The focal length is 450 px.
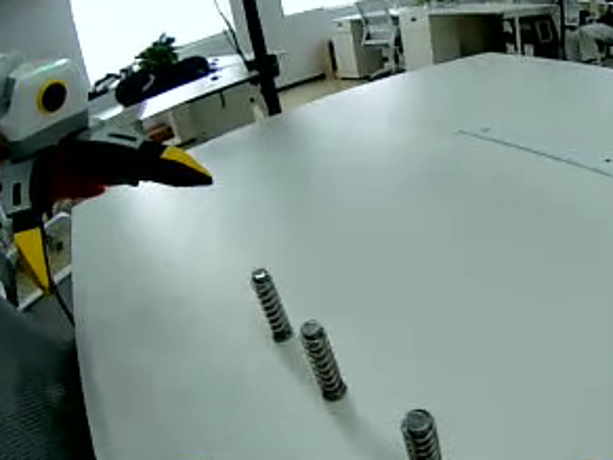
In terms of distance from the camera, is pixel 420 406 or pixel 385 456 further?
pixel 420 406

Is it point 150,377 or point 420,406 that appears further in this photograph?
point 150,377

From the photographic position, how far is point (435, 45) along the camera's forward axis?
3.639 metres

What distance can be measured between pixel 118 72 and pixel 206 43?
1.036 m

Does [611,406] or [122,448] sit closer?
[611,406]

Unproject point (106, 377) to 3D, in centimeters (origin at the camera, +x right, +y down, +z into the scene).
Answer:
(-18.1, 12.1, 34.5)

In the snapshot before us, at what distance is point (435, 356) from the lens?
27.6cm

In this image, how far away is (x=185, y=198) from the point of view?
657mm

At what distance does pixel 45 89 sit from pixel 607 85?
970 millimetres

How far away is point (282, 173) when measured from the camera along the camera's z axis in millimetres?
641

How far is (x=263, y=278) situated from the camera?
0.994 ft

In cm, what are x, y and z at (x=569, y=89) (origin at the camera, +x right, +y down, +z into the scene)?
(51.5, -30.0, 74.9)

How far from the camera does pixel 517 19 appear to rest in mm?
3376

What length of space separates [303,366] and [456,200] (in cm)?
25.4

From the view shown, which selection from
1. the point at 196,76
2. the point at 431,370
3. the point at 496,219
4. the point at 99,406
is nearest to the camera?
the point at 431,370

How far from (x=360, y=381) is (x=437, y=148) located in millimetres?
407

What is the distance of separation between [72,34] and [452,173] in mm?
4573

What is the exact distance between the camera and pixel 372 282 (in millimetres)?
364

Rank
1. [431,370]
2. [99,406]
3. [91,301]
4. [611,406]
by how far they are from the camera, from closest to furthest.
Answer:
1. [611,406]
2. [431,370]
3. [99,406]
4. [91,301]

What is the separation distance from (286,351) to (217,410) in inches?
2.68

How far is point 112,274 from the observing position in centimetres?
50.6

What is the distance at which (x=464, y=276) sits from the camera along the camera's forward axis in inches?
13.34

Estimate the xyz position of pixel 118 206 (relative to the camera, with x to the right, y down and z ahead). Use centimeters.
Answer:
(-32.8, -4.4, 72.1)
